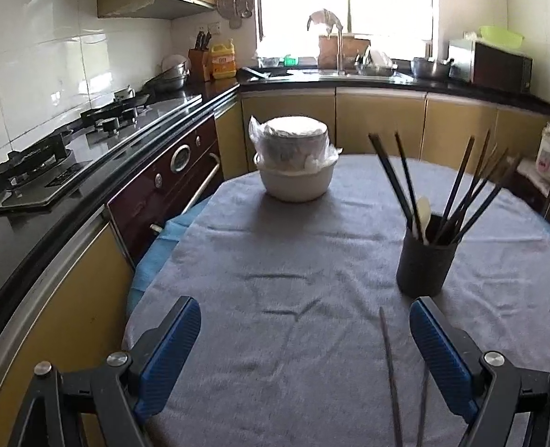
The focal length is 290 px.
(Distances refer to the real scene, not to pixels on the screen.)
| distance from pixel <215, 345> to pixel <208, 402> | 8.1 cm |
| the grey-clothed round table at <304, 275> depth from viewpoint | 43.7 cm |
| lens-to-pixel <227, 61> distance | 154.7 cm |
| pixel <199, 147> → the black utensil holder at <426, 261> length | 68.2 cm |
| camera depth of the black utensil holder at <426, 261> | 33.1 cm |
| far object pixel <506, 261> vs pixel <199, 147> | pixel <199, 147> |
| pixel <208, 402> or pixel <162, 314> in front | pixel <208, 402> |
